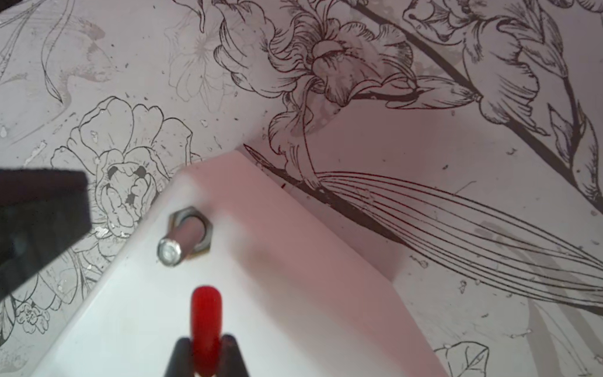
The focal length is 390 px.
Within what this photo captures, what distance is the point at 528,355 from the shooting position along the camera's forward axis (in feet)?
0.792

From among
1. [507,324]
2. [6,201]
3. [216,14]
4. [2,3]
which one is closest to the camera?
[6,201]

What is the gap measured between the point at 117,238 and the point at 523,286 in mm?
218

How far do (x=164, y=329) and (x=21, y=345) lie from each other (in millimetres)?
191

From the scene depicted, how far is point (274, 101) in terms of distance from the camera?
221 millimetres

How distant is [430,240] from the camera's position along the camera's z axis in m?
0.233

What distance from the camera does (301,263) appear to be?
124 mm

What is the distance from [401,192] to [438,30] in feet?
0.263

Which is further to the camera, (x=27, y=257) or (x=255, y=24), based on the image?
(x=255, y=24)

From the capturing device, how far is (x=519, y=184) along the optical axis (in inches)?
9.08

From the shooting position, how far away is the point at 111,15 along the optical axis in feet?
0.692

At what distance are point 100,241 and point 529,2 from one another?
0.859 ft

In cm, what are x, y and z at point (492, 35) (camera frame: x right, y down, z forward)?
(9.2, -7.3, 22.1)

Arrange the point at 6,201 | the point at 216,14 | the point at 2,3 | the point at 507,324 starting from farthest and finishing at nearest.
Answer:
1. the point at 507,324
2. the point at 216,14
3. the point at 2,3
4. the point at 6,201

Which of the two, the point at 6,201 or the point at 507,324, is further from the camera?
the point at 507,324

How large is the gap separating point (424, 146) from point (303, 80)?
0.230ft

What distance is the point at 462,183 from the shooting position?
0.754 ft

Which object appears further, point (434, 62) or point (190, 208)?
point (434, 62)

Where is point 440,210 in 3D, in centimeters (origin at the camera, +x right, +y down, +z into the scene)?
(6.7, 0.9, 23.1)

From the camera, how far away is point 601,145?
22.9 centimetres

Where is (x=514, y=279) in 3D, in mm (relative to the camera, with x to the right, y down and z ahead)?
(101, 40, 236)

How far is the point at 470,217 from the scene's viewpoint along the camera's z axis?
23.2 centimetres

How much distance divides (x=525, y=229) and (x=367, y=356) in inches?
5.70
